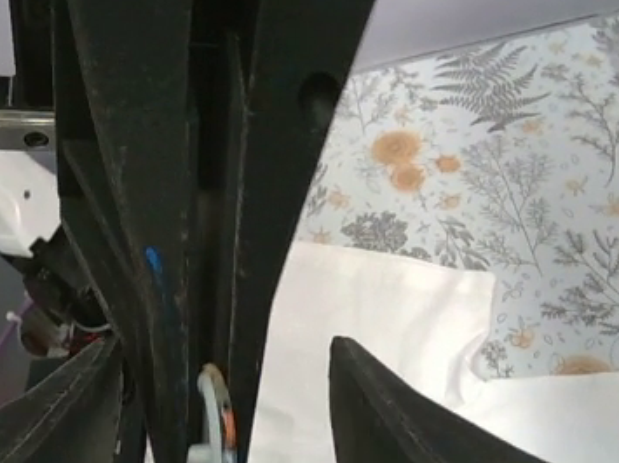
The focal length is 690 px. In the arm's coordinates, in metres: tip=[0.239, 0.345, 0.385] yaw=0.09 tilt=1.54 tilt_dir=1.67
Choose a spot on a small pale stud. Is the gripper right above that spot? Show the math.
Small pale stud: pixel (196, 460)
Going straight down, the gripper lands at: (224, 354)
Gap right in the picture ≈ 0.001 m
Gap up in the picture ≈ -0.030 m
Picture right, in the arm's axes = (cos(yaw), sin(yaw)) = (cos(0.09), sin(0.09)) = (0.996, 0.090)
Picture up, in the arm's axes = (-sin(yaw), cos(yaw)) = (-0.090, 0.996)
Move = gap right × picture right + gap up × picture up = 0.001 × (0.996, 0.090) + (-0.030) × (-0.090, 0.996) = (0.004, -0.030) m
New position = tip + move = (0.239, 0.345) + (0.004, -0.030) = (0.243, 0.315) m
Length of the move = √(0.004² + (-0.030)²) = 0.030 m
Lined up (within 0.02 m)? 0.030 ≥ 0.02, so no
